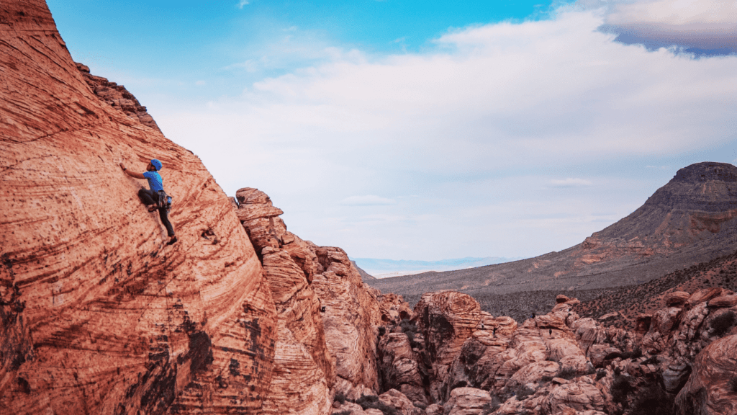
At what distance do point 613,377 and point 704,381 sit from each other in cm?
548

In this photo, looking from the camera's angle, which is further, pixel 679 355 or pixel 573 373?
pixel 573 373

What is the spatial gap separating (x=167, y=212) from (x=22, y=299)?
14.5 feet

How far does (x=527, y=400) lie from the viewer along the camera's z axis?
70.8 feet

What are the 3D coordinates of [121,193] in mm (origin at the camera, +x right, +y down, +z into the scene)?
(-6802, -387, 11070)

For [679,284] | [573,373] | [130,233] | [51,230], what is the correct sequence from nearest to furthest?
1. [51,230]
2. [130,233]
3. [573,373]
4. [679,284]

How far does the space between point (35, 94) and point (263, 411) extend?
11.8m

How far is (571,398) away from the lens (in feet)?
66.3

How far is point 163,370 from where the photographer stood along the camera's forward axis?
34.5 feet

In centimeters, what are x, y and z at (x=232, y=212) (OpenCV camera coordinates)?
(-560, 19, 1648)

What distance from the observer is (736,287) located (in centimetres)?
3756

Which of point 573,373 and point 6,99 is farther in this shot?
point 573,373

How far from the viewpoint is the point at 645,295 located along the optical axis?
48.8 metres

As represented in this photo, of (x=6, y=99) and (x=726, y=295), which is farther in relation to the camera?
(x=726, y=295)

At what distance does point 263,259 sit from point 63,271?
32.8 feet

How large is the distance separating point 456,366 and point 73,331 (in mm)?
27216

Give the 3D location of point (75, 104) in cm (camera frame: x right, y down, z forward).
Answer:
(-802, -281, 1098)

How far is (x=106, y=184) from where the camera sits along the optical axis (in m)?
10.6

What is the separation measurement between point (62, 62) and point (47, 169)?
4.25 metres

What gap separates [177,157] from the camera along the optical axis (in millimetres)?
14875

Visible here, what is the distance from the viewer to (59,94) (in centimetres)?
1056

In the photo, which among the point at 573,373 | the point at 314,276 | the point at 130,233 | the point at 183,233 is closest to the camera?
the point at 130,233

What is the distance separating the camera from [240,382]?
1298 centimetres
